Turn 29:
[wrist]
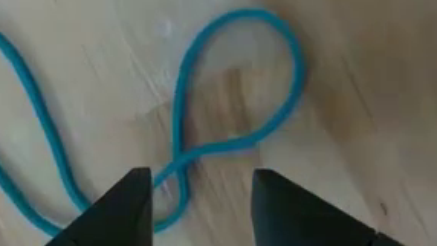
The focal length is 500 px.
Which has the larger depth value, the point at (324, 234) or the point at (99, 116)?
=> point at (99, 116)
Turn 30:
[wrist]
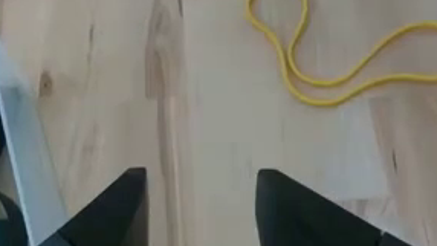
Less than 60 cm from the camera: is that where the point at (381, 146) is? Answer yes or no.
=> Yes
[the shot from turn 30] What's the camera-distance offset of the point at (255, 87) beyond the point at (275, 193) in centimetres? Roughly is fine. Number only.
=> 16
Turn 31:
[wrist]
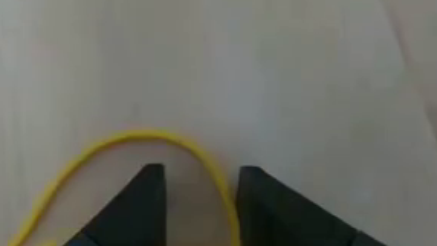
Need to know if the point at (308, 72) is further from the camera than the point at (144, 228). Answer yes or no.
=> Yes
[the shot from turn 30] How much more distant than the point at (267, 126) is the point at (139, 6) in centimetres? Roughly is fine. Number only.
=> 4
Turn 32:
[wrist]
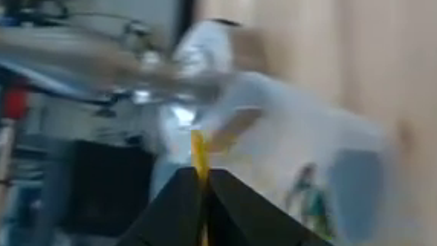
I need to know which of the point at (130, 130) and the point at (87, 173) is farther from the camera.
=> point at (130, 130)
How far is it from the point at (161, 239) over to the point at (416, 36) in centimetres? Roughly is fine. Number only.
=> 24
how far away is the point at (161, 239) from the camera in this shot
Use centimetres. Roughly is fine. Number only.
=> 7
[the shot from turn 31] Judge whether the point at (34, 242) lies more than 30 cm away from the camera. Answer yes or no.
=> No
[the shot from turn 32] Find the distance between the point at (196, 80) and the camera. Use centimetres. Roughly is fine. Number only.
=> 41
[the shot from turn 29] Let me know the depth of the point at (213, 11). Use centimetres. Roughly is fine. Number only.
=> 11
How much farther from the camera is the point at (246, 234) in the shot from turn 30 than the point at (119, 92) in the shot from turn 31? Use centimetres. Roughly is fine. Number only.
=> 11
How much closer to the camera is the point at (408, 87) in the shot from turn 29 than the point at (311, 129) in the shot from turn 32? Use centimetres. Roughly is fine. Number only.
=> 23
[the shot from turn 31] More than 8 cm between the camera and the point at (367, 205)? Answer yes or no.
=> Yes
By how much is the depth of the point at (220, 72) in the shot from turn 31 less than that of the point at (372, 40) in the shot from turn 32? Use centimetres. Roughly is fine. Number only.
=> 19
